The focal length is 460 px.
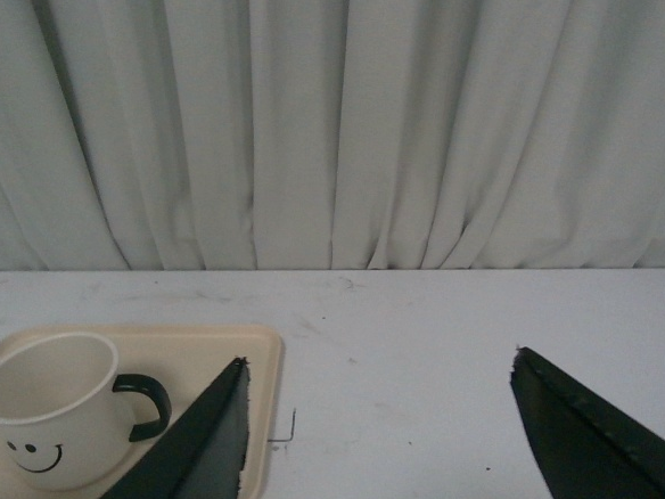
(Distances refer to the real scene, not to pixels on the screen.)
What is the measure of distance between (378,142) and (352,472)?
12.95 inches

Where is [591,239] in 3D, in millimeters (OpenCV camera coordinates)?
(341, -13, 601)

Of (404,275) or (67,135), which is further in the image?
(404,275)

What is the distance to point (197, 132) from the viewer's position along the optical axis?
49.0 centimetres

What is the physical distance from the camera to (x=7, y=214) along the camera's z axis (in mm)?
563

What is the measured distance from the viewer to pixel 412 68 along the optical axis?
0.462 meters

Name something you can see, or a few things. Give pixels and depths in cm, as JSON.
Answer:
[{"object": "plate", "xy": [215, 353], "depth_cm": 48.3}]

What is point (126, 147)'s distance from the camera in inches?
20.08

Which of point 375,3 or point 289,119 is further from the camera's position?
point 289,119

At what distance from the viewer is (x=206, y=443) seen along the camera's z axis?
0.078 meters

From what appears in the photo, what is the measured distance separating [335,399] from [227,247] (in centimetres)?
26.0

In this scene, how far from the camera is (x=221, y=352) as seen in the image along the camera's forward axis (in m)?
0.483

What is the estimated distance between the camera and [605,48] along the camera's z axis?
47.2 centimetres

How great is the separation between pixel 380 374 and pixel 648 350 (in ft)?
0.982

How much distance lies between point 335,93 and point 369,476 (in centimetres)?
37.5

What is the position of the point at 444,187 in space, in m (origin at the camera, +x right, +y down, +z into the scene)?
(0.132, -0.073, 0.541)

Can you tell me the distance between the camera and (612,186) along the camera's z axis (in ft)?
1.806

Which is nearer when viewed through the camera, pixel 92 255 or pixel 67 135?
pixel 67 135
